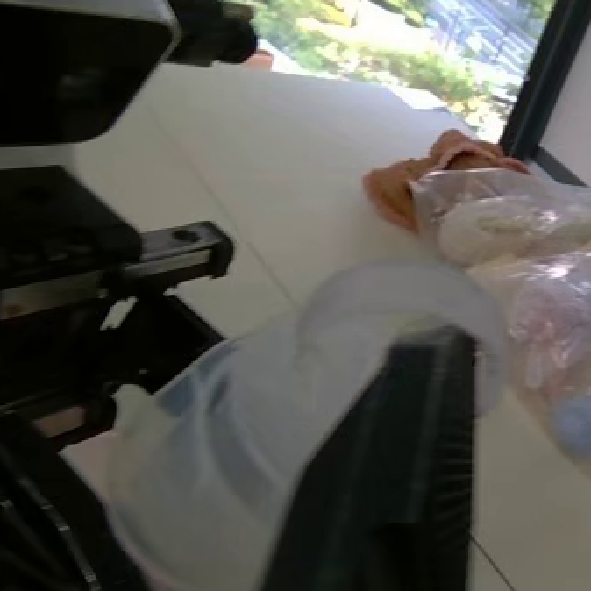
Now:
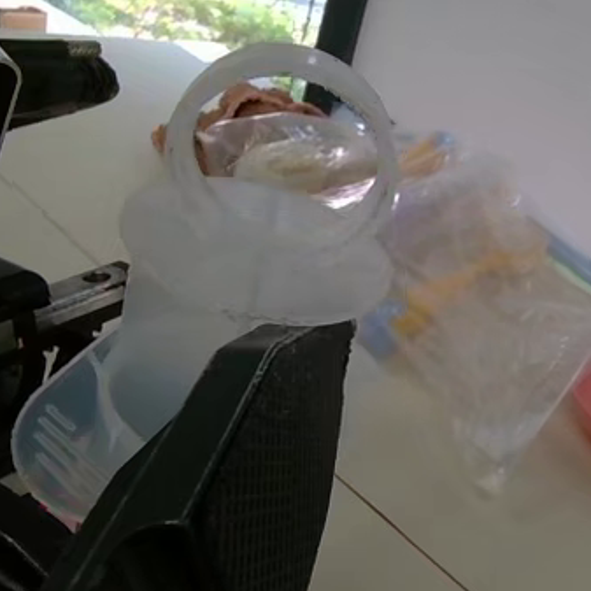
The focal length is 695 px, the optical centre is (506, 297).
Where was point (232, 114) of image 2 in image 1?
[445, 165]
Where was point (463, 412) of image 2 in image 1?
out of view
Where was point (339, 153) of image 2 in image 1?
[550, 217]
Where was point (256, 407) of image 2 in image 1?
on the gripper
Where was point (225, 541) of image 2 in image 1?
on the gripper
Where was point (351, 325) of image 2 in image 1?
on the gripper
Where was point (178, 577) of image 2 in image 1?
on the gripper
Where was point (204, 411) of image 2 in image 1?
on the gripper
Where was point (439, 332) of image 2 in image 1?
out of view
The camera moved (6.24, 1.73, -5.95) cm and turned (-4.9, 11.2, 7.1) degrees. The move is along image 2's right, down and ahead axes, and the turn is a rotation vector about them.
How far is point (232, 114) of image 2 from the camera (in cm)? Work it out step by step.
In image 1: (445, 165)
Lens distortion: small
Corrected for the turn = (445, 165) rotated by (4.9, -11.2, -7.1) degrees = (280, 113)
Parallax in x = 280 - 232 = 48 px
Pixels from centre = 280 - 506 = -226 px
Depth = (focal length * move right - pixels from centre * move ahead) / parallax = (695 * 6.24 - (-226) * (-5.95)) / 48 = (4336.8 - 1344.7) / 48 = 2992.1 / 48 = 62.3 cm
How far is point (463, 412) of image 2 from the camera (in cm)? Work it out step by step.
In image 1: out of view, so can't triangulate
Estimated depth: about 45.4 cm
